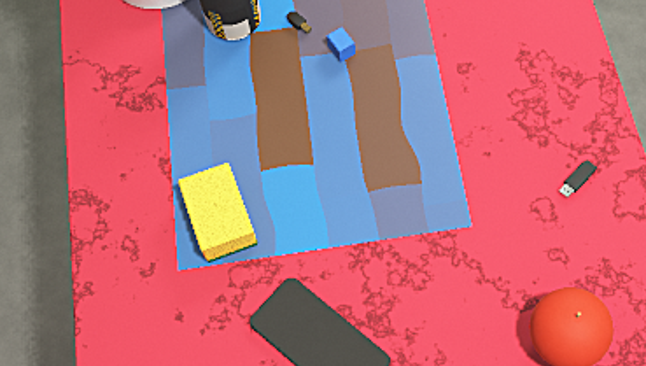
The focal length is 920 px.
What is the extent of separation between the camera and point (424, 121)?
1.056 meters

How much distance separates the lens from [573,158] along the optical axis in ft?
3.351

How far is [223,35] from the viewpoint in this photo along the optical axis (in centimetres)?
111.5

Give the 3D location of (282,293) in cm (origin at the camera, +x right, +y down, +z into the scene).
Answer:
(-4.2, 11.6, 97.1)

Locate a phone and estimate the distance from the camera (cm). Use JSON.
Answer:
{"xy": [319, 342], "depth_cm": 94.4}

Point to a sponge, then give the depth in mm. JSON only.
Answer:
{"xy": [217, 212], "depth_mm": 984}

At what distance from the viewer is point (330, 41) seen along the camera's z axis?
42.85 inches

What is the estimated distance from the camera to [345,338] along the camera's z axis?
94.3 cm

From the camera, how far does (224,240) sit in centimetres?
97.0

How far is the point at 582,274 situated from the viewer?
3.154ft

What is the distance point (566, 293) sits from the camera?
88.5 centimetres
